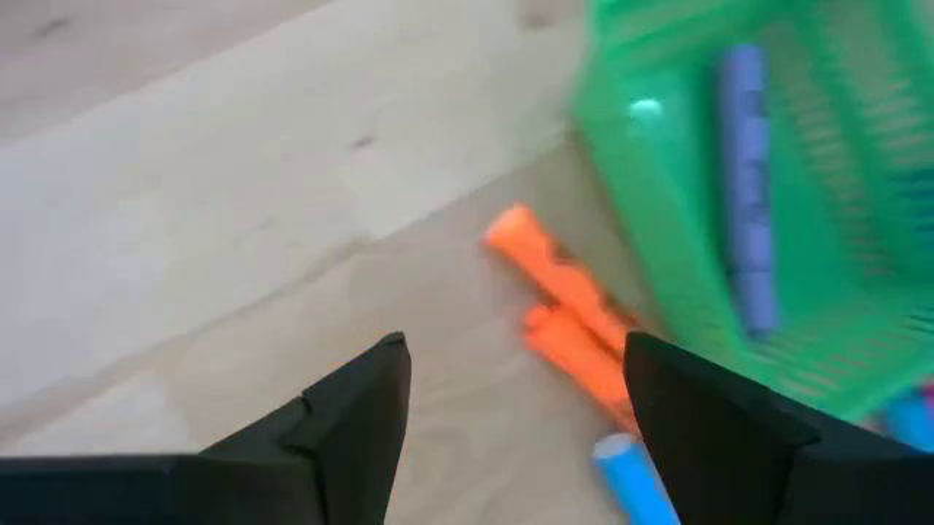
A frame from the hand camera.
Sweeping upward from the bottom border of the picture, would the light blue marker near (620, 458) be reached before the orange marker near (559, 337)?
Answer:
yes
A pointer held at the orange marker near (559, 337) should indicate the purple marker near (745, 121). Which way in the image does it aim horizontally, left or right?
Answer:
right
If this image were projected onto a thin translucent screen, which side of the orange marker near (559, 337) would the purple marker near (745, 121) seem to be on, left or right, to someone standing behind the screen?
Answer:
left
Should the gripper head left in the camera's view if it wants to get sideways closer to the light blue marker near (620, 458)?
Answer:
no
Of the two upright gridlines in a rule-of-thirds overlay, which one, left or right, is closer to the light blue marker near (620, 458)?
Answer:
right
